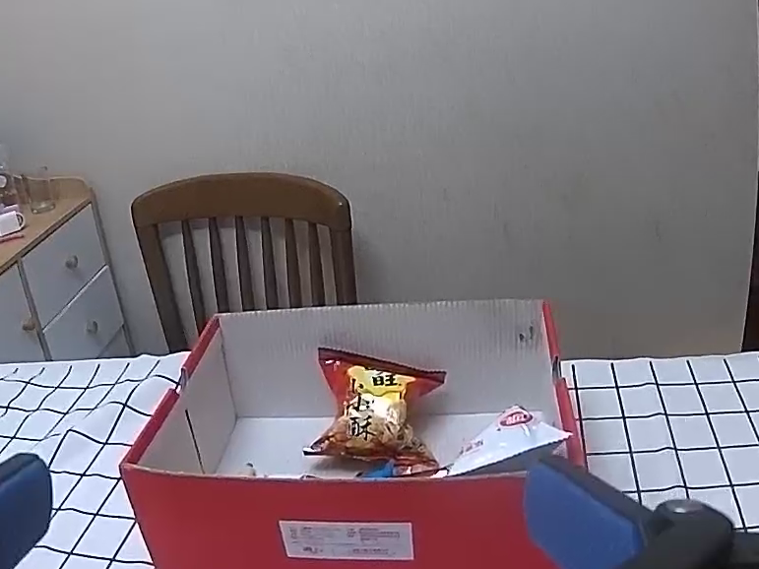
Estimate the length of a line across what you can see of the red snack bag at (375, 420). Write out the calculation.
True span: about 8.1 cm
Endpoints: (367, 459), (388, 361)
Span in pixels = sqrt((388 - 367)^2 + (459 - 361)^2) = 100 px
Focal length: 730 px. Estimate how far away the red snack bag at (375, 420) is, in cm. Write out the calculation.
Distance = focal length * true span / span in pixels = 730 * 8.1 / 100 = 59.1 cm
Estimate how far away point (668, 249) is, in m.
1.24
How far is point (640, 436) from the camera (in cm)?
53.4
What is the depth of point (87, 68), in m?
1.29
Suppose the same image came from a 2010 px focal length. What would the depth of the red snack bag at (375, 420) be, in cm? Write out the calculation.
Distance = focal length * true span / span in pixels = 2010 * 8.1 / 100 = 162.8 cm
